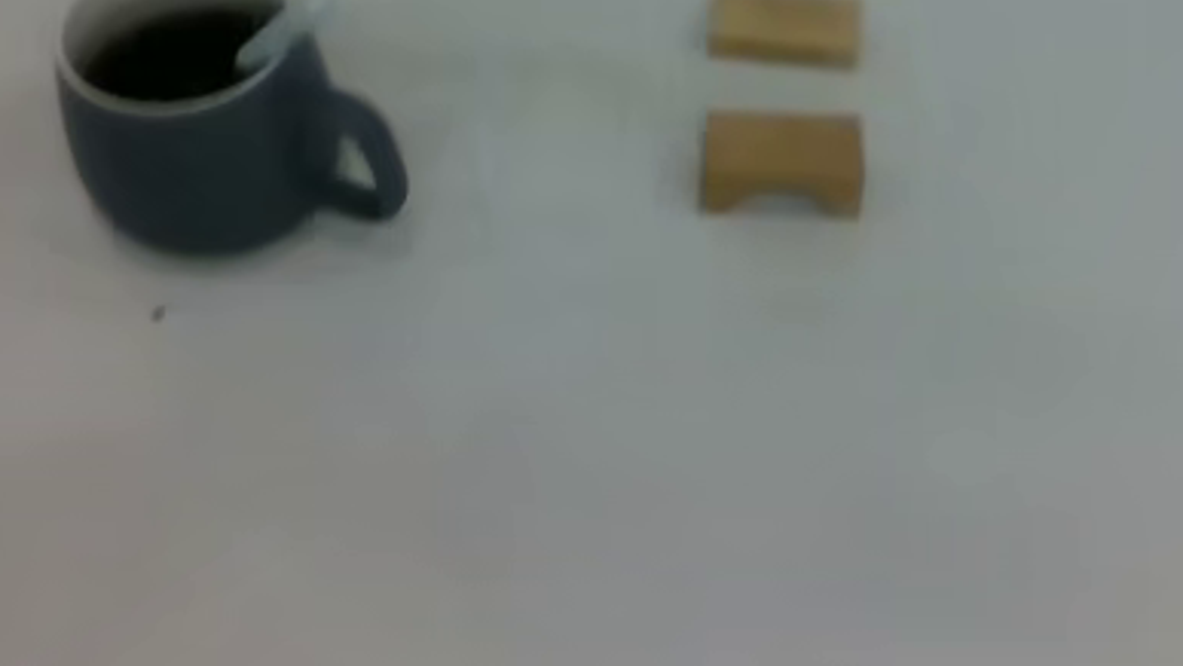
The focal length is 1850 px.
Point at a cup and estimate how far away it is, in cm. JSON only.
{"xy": [206, 157], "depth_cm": 63.0}
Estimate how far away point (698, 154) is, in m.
0.719
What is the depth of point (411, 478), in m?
0.625
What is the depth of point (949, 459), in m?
0.637
